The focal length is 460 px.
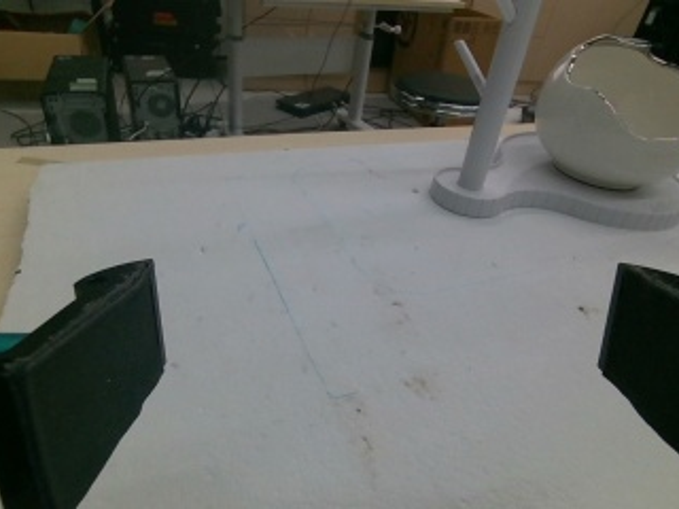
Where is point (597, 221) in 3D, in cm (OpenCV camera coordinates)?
(20.8, -2.7, 37.2)

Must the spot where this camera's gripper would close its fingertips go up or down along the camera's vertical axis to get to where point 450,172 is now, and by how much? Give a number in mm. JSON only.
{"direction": "up", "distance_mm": 75}

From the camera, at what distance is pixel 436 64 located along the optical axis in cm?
243.0

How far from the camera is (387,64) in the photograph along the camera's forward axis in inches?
104.56

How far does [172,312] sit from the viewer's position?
239mm

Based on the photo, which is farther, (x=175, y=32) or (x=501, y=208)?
(x=175, y=32)

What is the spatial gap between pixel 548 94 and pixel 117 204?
34.7 cm

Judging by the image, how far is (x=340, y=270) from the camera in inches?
11.21

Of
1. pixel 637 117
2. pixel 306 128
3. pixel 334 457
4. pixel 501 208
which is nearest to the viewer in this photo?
pixel 334 457

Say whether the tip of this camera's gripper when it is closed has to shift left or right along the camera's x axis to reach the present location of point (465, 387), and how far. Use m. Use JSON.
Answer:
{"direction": "right", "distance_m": 0.052}

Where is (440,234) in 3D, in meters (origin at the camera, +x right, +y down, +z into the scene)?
(0.072, -0.014, 0.331)

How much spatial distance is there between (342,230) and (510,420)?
0.164m

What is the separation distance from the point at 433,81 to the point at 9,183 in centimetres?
127.3

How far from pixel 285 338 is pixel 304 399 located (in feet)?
0.125

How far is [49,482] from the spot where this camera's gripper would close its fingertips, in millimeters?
76

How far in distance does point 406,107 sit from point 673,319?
4.381 ft

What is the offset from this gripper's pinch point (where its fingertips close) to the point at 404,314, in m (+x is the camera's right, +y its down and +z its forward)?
(0.027, 0.026, 0.144)

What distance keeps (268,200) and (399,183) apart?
0.116 metres

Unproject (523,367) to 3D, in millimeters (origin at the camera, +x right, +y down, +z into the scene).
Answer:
(94, 58, 236)

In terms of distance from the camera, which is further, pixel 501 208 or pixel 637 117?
pixel 637 117

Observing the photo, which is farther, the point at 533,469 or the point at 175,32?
the point at 175,32

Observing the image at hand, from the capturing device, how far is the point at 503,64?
308 mm

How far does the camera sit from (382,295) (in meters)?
0.269

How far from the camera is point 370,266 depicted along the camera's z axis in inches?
11.44

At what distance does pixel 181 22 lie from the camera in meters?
2.267

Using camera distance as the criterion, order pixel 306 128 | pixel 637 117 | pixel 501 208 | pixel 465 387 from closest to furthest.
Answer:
pixel 465 387, pixel 501 208, pixel 637 117, pixel 306 128

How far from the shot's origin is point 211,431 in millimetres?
187
